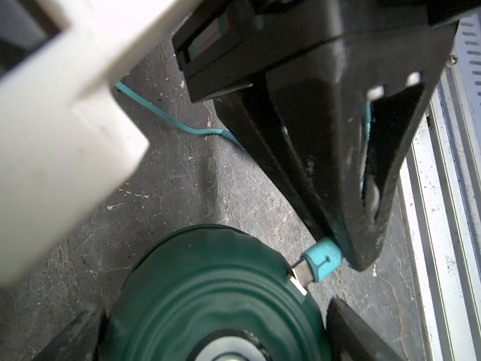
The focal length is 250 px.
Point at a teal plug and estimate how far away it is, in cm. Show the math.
Position in the image: (322, 259)
Opposite edges: (294, 279), (338, 247)
Apparent size = sqrt((338 - 294)^2 + (279 - 247)^2) = 54 px
Actual size: about 2.1 cm
Depth = focal length * actual size / apparent size = 250 * 2.1 / 54 = 9.7 cm
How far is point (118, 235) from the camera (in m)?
0.18
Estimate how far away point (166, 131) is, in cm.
20.4
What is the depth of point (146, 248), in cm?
18.4
